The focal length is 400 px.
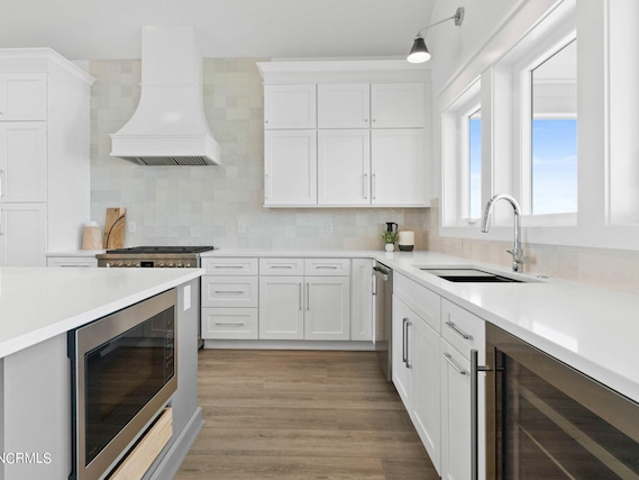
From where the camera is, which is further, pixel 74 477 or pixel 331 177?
pixel 331 177

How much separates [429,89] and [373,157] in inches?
32.7

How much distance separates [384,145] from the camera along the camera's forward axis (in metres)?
3.80

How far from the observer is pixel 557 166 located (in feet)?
6.67

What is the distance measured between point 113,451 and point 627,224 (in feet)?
6.11

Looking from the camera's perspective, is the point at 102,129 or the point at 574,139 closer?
the point at 574,139

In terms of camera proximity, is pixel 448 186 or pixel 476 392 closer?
pixel 476 392

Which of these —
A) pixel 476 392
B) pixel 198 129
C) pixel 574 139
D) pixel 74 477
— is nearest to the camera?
pixel 74 477

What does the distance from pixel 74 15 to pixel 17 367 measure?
13.8 feet

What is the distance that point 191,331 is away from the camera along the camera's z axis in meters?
2.06

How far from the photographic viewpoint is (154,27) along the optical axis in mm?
3813

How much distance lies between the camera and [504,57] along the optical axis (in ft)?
7.50

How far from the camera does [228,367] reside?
3.17 meters

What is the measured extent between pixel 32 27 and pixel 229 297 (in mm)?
3374

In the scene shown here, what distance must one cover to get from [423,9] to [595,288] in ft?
10.6

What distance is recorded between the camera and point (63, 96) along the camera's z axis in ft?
12.2

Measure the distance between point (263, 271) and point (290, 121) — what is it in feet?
4.77

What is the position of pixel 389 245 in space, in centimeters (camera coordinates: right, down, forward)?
(68, 6, 393)

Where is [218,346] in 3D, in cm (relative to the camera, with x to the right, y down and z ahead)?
(-94, 99, 365)

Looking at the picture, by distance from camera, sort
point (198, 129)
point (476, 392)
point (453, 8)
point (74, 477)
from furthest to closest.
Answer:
point (198, 129)
point (453, 8)
point (476, 392)
point (74, 477)

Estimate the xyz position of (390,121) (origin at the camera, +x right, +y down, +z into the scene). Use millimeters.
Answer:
(671, -1123, 3793)

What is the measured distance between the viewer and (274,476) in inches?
70.3

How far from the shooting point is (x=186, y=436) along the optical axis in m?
1.97
